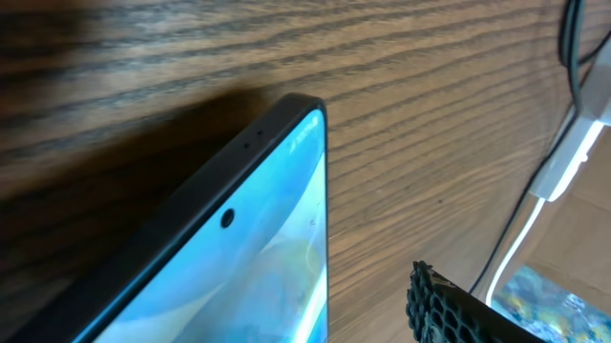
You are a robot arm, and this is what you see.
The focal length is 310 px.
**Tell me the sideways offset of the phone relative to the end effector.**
left by 1.8 centimeters

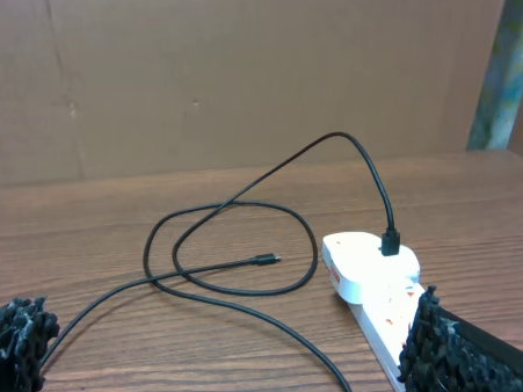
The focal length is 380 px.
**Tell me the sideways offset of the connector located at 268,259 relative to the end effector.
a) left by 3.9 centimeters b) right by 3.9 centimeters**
b) right by 3.9 centimeters

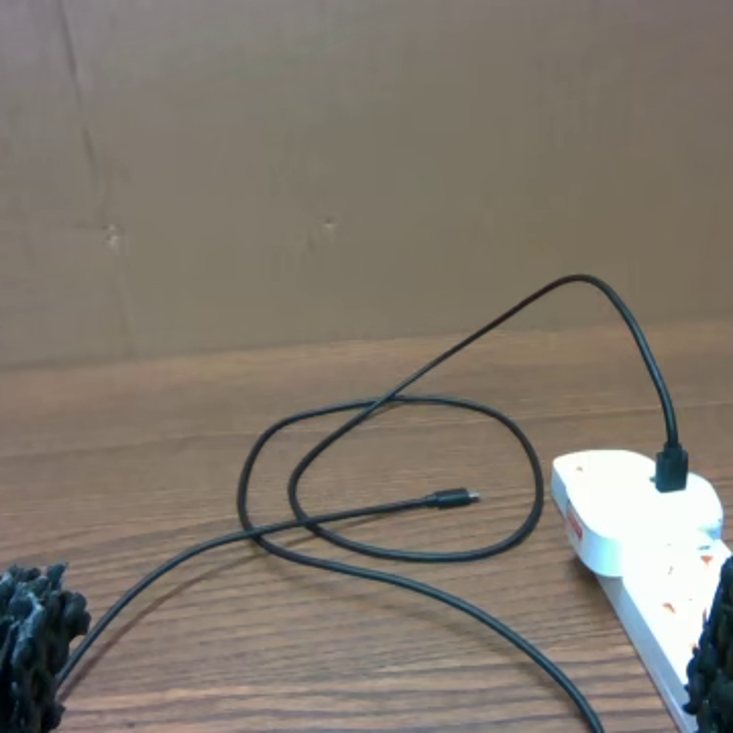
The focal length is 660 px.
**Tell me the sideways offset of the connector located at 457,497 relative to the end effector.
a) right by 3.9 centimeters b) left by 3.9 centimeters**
a) right by 3.9 centimeters

